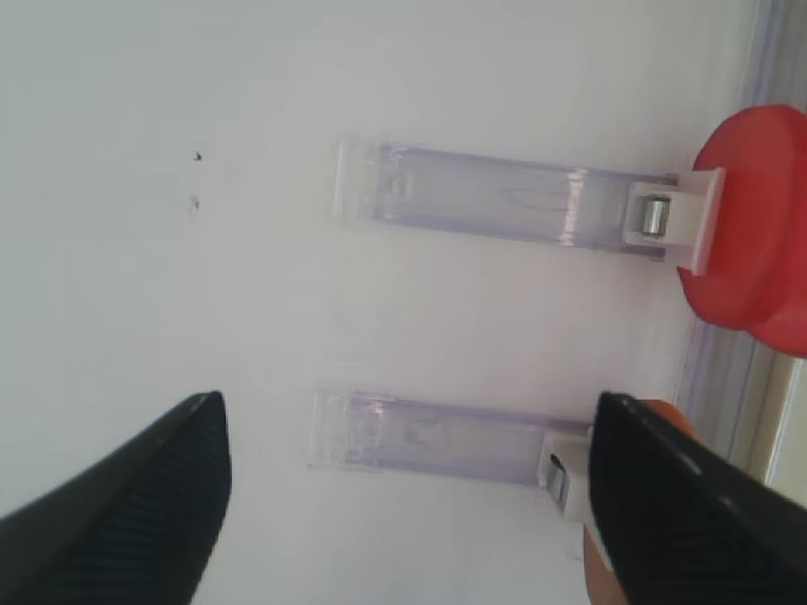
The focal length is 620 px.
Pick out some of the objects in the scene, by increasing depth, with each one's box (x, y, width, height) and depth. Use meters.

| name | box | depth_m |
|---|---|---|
| red plastic knob | [680, 106, 127, 251] | 0.204 |
| white plastic slider block | [623, 169, 102, 106] | 0.230 |
| white plastic slider block | [538, 431, 75, 139] | 0.260 |
| clear plastic slider track | [335, 139, 342, 119] | 0.270 |
| clear plastic slider track | [310, 389, 280, 96] | 0.289 |

